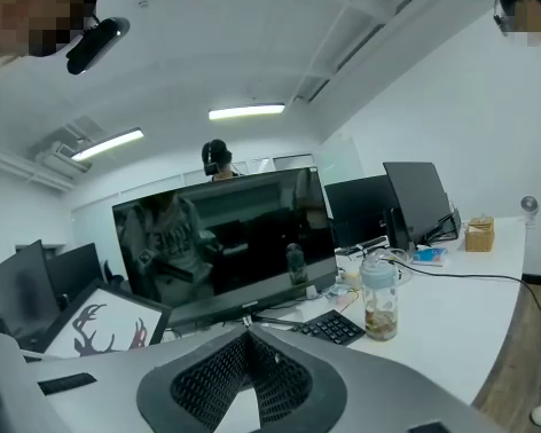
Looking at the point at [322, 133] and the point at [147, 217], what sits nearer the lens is the point at [147, 217].
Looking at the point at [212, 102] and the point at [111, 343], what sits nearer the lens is the point at [111, 343].
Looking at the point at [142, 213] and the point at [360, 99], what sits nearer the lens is the point at [142, 213].
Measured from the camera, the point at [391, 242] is 0.793 meters away.
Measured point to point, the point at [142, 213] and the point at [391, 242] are 1.027 meters apart.
